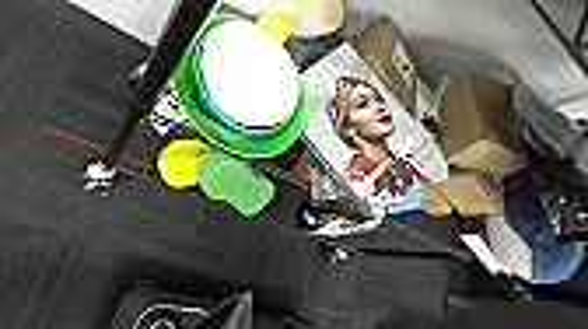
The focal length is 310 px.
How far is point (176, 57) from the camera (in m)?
0.31
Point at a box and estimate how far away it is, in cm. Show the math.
Position in the image: (481, 148)
Opposite edges: (465, 77), (488, 169)
Size in pixels = √((488 − 465)² + (169 − 77)²) = 95 px
True size ≈ 18.4 cm
Distance from the camera = focal length × true size ÷ size in pixels = 310 × 18.4 ÷ 95 = 60.0 cm
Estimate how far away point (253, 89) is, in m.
0.42
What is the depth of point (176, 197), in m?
0.99
